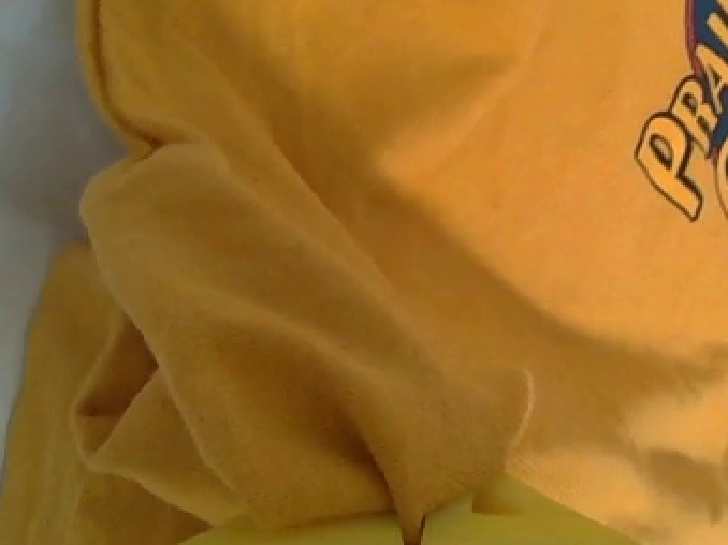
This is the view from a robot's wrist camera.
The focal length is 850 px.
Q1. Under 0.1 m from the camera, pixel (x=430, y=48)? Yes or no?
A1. no

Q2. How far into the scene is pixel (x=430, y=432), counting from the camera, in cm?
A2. 8.1

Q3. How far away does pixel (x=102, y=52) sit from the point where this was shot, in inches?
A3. 5.8

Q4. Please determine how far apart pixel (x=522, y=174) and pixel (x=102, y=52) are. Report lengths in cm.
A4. 10.6

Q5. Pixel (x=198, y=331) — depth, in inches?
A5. 3.3

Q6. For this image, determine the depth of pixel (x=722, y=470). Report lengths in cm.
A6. 25.3

